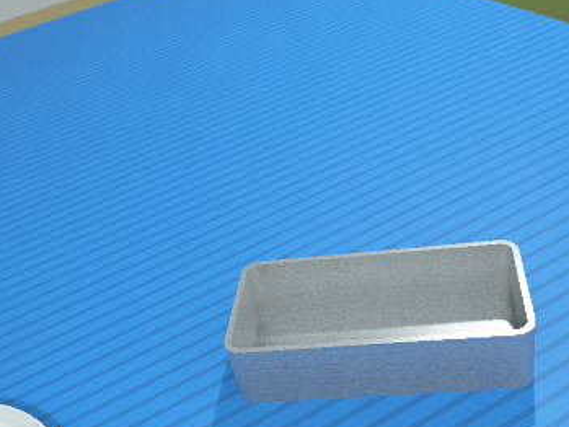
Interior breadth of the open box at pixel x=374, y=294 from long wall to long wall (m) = 0.078 meters
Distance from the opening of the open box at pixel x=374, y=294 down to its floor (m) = 0.039 meters
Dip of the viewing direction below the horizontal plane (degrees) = 33 degrees
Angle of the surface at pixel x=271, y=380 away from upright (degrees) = 0 degrees
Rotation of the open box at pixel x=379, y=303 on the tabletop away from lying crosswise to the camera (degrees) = 6 degrees
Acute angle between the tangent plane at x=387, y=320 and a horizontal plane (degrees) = 0 degrees
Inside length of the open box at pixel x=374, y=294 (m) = 0.170 meters
